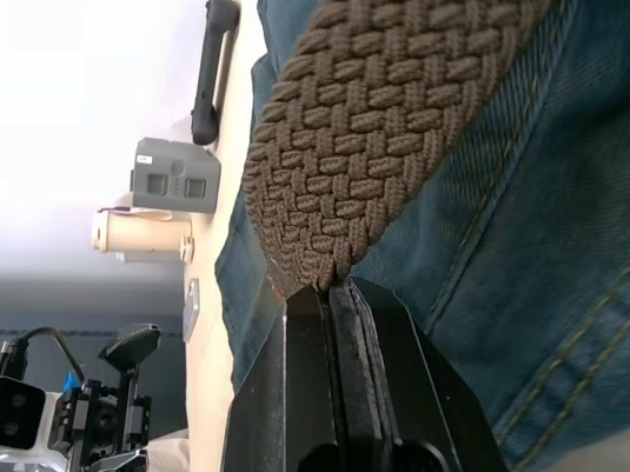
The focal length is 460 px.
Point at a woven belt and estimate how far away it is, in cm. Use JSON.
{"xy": [405, 131], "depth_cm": 7.3}
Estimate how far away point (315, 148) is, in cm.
8.0
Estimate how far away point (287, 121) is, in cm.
8.1
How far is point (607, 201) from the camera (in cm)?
10.9
